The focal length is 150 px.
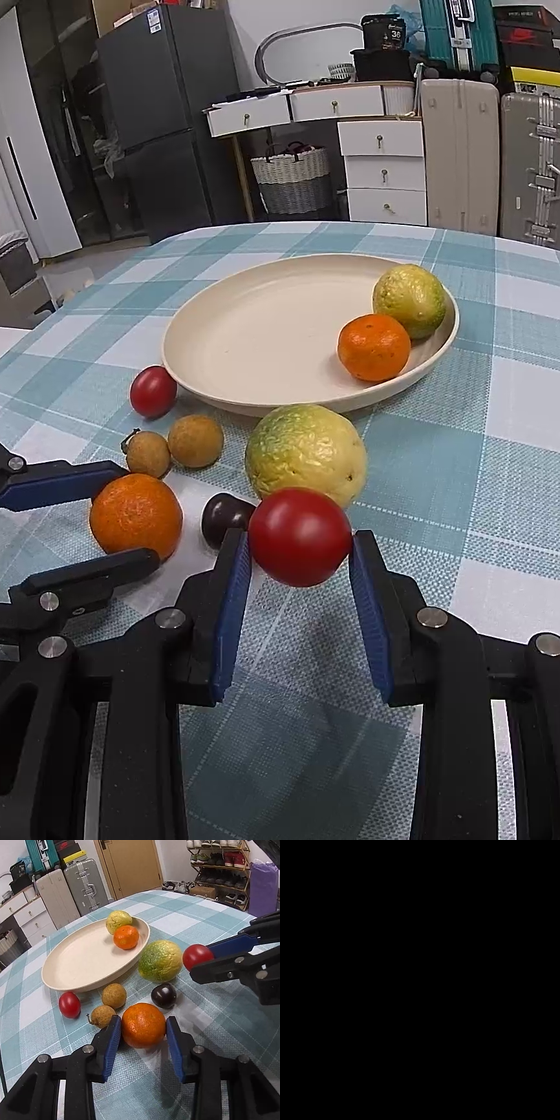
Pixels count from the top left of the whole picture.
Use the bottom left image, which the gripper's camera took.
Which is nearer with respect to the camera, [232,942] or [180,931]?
[232,942]

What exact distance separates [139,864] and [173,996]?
298.9 centimetres

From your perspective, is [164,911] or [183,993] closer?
[183,993]

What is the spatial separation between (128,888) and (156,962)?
2862 mm

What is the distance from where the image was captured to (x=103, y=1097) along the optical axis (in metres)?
0.125

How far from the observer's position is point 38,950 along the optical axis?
44.3cm

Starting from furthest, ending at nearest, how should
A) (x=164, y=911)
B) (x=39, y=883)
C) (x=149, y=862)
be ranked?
(x=149, y=862) > (x=39, y=883) > (x=164, y=911)

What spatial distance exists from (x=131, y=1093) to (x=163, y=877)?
3.358 m

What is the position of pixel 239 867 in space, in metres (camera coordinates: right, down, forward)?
(1.063, -1.218, 1.055)

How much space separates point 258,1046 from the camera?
0.117m

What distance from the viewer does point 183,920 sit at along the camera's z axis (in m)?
0.336

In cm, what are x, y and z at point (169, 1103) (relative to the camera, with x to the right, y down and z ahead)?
(2.7, 11.8, 11.0)

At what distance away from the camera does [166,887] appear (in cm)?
238.9

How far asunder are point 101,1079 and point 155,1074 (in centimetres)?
9.2

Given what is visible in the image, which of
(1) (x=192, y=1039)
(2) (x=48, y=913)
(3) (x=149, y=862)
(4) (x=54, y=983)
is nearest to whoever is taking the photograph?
(1) (x=192, y=1039)

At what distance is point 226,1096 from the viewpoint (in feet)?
0.287

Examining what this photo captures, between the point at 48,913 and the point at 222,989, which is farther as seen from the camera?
the point at 48,913

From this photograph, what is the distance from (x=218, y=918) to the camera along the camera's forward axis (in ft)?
1.035

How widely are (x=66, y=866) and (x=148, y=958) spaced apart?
2156 mm

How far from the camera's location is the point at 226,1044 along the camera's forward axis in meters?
0.134

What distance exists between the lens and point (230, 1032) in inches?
5.55

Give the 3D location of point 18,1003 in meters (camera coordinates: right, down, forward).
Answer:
(-0.283, 0.054, 0.270)

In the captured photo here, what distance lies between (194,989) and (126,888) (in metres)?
2.865
